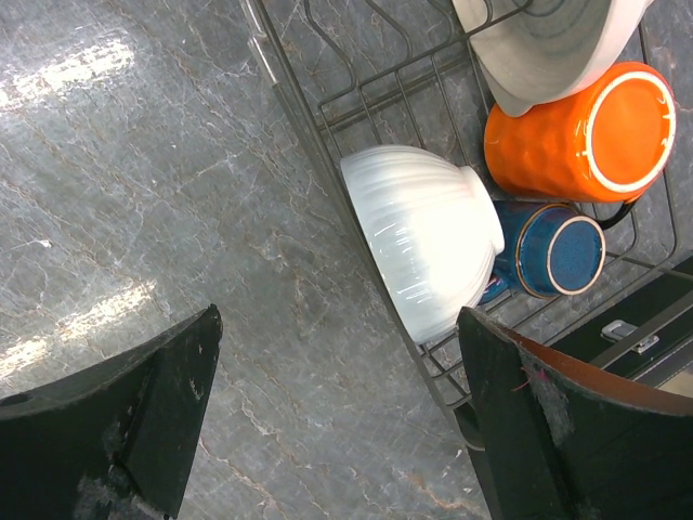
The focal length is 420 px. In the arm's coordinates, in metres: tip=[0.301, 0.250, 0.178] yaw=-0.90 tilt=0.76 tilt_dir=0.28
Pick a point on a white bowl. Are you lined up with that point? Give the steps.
White bowl: at (427, 216)
Where the gripper would land if lowered straight down: (262, 252)
Offset right in the image ~ 0.060 m
Offset up in the image ~ 0.032 m
Image right, in the arm's axes = (cos(yaw), sin(yaw)) = (cos(-0.90), sin(-0.90)) = (0.622, -0.783)
Image up, in the arm's axes = (-sin(yaw), cos(yaw)) = (0.783, 0.622)
Move = offset right * image right + offset up * image up = 0.060 * (0.622, -0.783) + 0.032 * (0.783, 0.622) = (0.062, -0.027) m
Target = tip + move = (0.301, 0.250) + (0.062, -0.027) = (0.363, 0.223) m
Length of the move = sqrt(0.062**2 + (-0.027)**2) = 0.068 m
Lined up (within 0.02 m)? 0.068 >= 0.02, so no
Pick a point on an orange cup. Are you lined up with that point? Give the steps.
Orange cup: at (596, 145)
Where the gripper would land if lowered straight down: (262, 252)
Offset right in the image ~ 0.179 m
Offset up in the image ~ 0.069 m
Image right, in the arm's axes = (cos(yaw), sin(yaw)) = (cos(-0.90), sin(-0.90)) = (0.622, -0.783)
Image up, in the arm's axes = (-sin(yaw), cos(yaw)) = (0.783, 0.622)
Move = offset right * image right + offset up * image up = 0.179 * (0.622, -0.783) + 0.069 * (0.783, 0.622) = (0.165, -0.097) m
Target = tip + move = (0.301, 0.250) + (0.165, -0.097) = (0.466, 0.153) m
Length of the move = sqrt(0.165**2 + (-0.097)**2) = 0.191 m
Lined up (within 0.02 m)? 0.191 >= 0.02, so no
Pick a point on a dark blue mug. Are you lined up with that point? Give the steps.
Dark blue mug: at (552, 257)
Where the gripper would land if lowered straight down: (262, 252)
Offset right in the image ~ 0.159 m
Offset up in the image ~ 0.003 m
Image right, in the arm's axes = (cos(yaw), sin(yaw)) = (cos(-0.90), sin(-0.90)) = (0.622, -0.783)
Image up, in the arm's axes = (-sin(yaw), cos(yaw)) = (0.783, 0.622)
Move = offset right * image right + offset up * image up = 0.159 * (0.622, -0.783) + 0.003 * (0.783, 0.622) = (0.101, -0.123) m
Target = tip + move = (0.301, 0.250) + (0.101, -0.123) = (0.402, 0.127) m
Length of the move = sqrt(0.101**2 + (-0.123)**2) = 0.159 m
Lined up (within 0.02 m)? 0.159 >= 0.02, so no
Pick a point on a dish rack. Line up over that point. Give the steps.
Dish rack: at (357, 83)
Where the gripper would land if lowered straight down: (262, 252)
Offset right in the image ~ 0.070 m
Offset up in the image ~ 0.117 m
Image right, in the arm's axes = (cos(yaw), sin(yaw)) = (cos(-0.90), sin(-0.90)) = (0.622, -0.783)
Image up, in the arm's axes = (-sin(yaw), cos(yaw)) = (0.783, 0.622)
Move = offset right * image right + offset up * image up = 0.070 * (0.622, -0.783) + 0.117 * (0.783, 0.622) = (0.135, 0.018) m
Target = tip + move = (0.301, 0.250) + (0.135, 0.018) = (0.436, 0.268) m
Length of the move = sqrt(0.135**2 + 0.018**2) = 0.136 m
Lined up before the move (within 0.02 m)? 0.136 >= 0.02, so no
